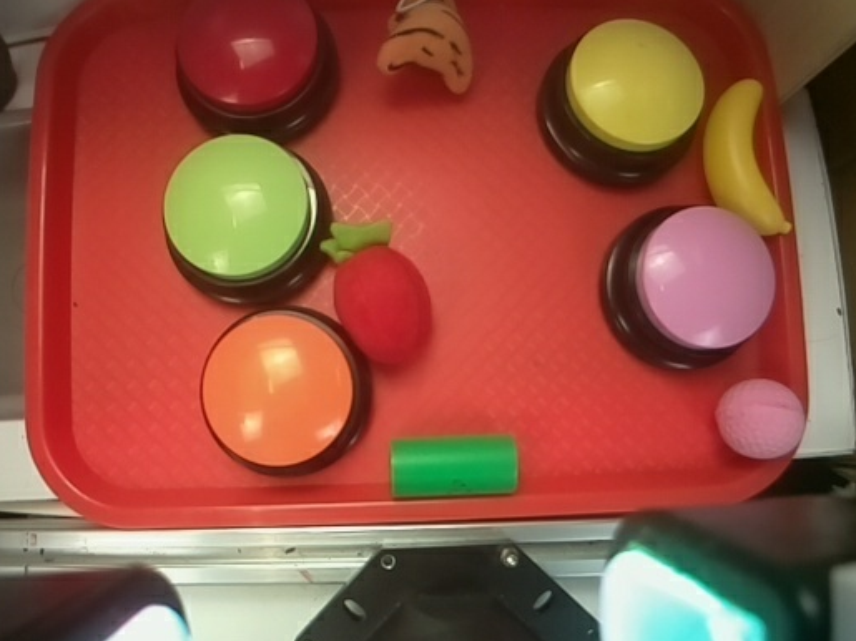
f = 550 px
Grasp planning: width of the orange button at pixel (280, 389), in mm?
roughly 83 millimeters
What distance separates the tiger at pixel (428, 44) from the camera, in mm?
roughly 262 millimeters
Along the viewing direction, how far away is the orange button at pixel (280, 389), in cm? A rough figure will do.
roughly 26 centimeters
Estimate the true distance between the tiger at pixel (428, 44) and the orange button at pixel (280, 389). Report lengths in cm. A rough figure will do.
roughly 18 centimeters
